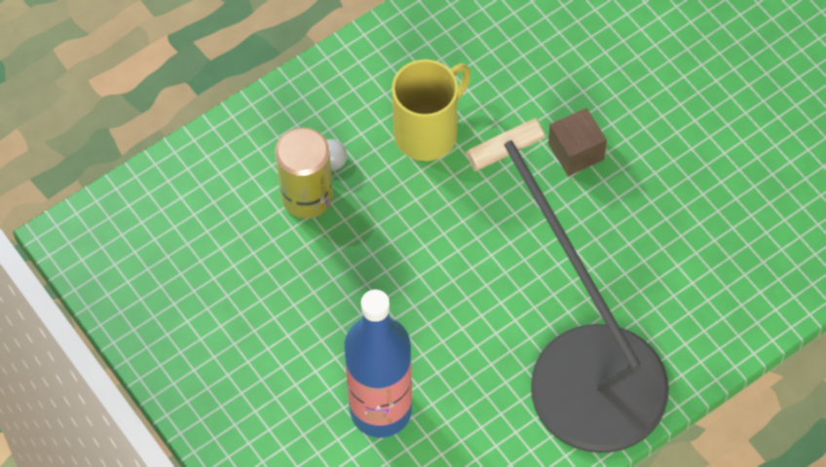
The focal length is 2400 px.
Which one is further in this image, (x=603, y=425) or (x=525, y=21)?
(x=525, y=21)

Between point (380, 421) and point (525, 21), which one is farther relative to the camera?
point (525, 21)

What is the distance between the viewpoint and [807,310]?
2.952 metres

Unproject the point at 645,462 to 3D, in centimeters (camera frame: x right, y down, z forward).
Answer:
(34.9, 34.5, 360.9)

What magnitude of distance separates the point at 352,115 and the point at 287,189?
177 mm

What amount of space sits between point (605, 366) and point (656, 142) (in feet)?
1.079

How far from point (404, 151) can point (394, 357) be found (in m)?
0.422

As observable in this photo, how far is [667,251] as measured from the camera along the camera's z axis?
117.74 inches

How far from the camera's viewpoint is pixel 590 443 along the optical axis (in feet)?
9.371

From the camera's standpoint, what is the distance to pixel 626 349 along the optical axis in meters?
2.710

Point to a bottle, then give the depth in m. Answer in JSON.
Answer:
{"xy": [378, 370], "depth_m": 2.709}

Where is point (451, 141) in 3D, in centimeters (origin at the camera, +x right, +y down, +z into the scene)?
(4.9, -11.7, 304.2)

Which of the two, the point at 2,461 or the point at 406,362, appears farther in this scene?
the point at 2,461

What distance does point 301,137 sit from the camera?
2929 mm

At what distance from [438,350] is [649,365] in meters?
0.256

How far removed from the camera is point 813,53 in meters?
3.118

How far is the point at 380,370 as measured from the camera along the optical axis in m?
2.710

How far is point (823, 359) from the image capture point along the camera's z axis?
3.683 metres

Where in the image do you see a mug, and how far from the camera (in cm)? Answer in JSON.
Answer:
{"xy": [427, 108], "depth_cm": 308.2}
